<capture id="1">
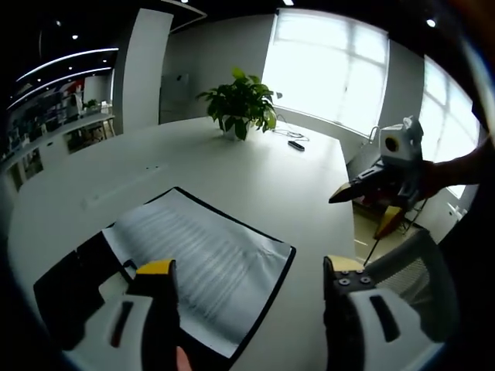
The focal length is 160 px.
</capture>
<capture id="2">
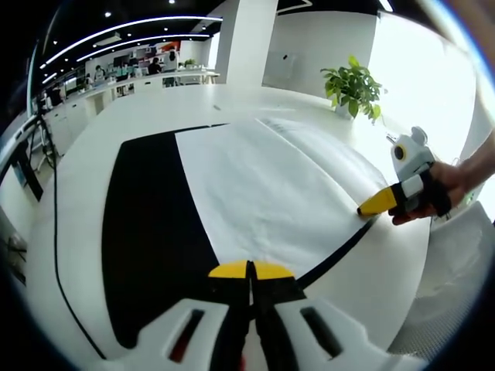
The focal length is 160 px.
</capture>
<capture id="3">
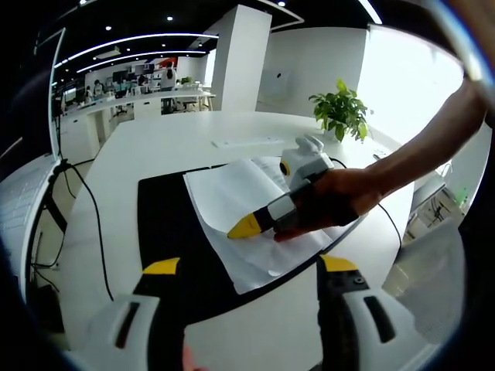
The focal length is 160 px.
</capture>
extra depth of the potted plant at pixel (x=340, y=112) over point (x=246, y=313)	577 millimeters
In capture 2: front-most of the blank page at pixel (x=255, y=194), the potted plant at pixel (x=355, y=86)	the blank page
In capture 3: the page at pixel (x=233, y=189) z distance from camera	346 millimeters
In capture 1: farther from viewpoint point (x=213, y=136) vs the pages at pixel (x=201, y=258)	point (x=213, y=136)
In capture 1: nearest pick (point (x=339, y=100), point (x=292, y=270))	point (x=292, y=270)
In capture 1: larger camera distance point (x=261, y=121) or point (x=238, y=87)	point (x=261, y=121)
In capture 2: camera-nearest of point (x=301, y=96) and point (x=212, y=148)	point (x=212, y=148)
